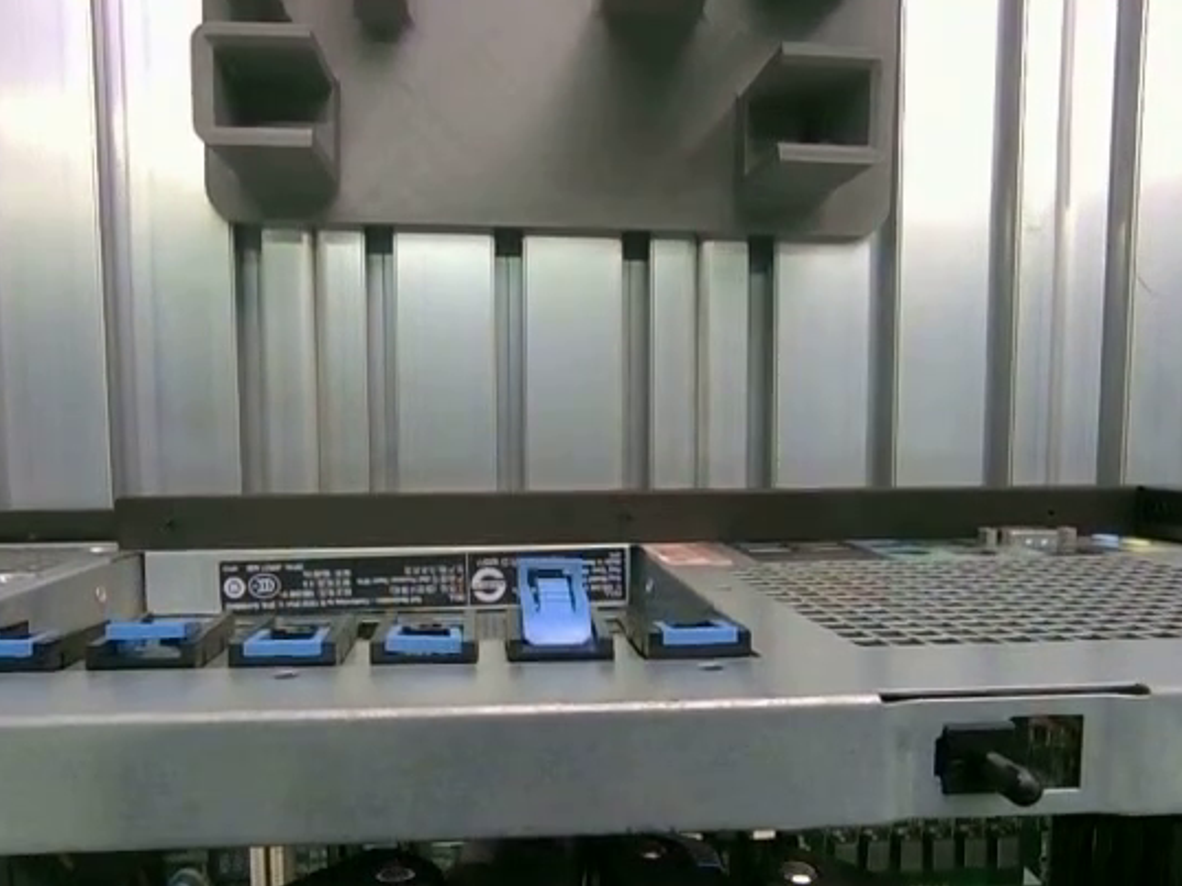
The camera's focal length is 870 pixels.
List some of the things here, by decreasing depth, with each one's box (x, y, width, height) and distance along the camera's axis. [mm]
1. blue latch: [516, 558, 77, 88], 140 mm
2. blue latch: [655, 618, 85, 31], 129 mm
3. blue latch: [384, 622, 80, 35], 127 mm
4. blue latch: [242, 624, 88, 36], 125 mm
5. blue latch: [103, 620, 97, 24], 125 mm

